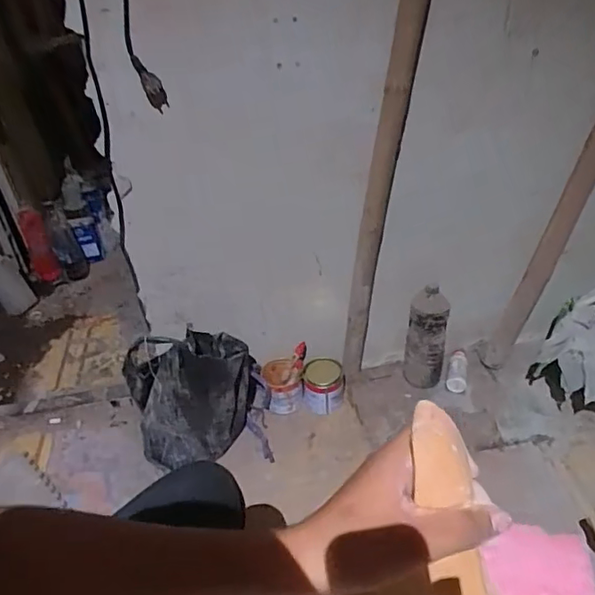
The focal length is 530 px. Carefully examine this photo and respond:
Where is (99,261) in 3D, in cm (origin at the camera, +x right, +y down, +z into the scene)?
(-74.5, -13.5, 200.5)

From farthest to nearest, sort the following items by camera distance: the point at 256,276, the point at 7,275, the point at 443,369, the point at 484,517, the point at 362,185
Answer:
the point at 7,275 → the point at 443,369 → the point at 256,276 → the point at 362,185 → the point at 484,517

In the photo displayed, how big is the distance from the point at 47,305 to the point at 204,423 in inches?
37.36

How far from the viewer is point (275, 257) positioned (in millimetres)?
1283

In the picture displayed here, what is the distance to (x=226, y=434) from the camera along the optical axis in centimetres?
129.8

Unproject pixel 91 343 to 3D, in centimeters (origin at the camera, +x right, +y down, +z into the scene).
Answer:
(-64.6, 14.4, 167.8)

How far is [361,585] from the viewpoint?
0.306 meters

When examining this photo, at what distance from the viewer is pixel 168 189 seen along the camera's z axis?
113.6cm

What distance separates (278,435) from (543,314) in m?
0.921

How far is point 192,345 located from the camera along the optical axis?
46.28 inches

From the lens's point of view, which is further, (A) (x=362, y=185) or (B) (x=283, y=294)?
(B) (x=283, y=294)

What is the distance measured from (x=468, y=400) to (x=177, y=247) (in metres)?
0.836

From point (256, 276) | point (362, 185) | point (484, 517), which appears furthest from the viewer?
point (256, 276)

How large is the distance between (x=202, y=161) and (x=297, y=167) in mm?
199

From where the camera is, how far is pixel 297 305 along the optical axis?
136.1cm

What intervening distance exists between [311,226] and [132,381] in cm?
52.5

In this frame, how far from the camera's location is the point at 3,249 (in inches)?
72.35

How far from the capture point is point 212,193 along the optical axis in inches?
44.97

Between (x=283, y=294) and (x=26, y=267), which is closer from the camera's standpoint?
(x=283, y=294)

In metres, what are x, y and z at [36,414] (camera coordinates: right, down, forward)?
(-0.692, 0.310, 1.417)

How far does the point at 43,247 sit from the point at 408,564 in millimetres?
1927

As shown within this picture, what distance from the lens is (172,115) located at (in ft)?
3.488

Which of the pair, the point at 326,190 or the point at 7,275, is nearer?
the point at 326,190
